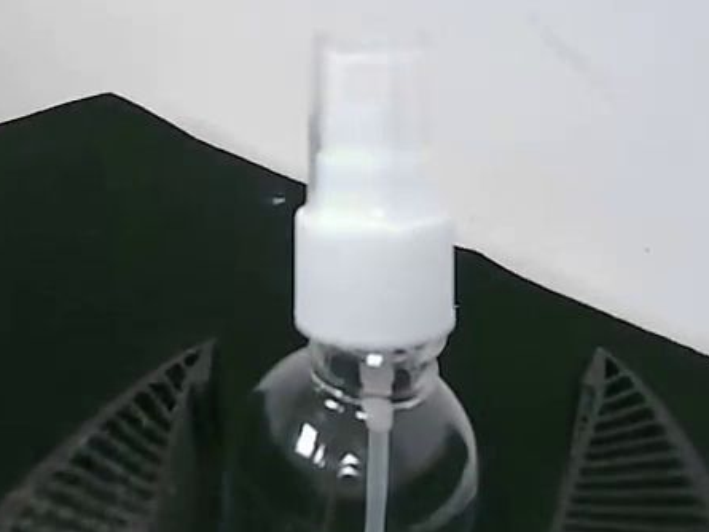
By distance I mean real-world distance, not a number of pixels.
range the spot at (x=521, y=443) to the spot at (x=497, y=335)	0.062 m
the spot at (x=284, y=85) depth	0.423 m
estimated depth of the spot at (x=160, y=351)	0.279 m
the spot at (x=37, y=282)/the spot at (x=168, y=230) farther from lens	the spot at (x=168, y=230)
